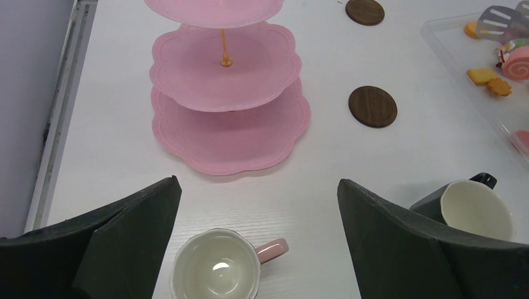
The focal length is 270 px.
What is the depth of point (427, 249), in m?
0.068
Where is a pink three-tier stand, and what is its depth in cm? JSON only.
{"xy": [230, 104], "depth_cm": 32.2}
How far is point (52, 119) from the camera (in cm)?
45.7
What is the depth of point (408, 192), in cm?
42.5
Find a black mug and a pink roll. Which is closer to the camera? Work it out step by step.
Black mug: at (427, 207), depth ~ 32.9 cm
Pink roll: at (516, 63), depth ~ 52.8 cm
Comparison: 32.9 < 52.8
Closer to the camera: black mug
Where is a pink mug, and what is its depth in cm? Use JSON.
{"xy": [215, 273], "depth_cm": 33.6}
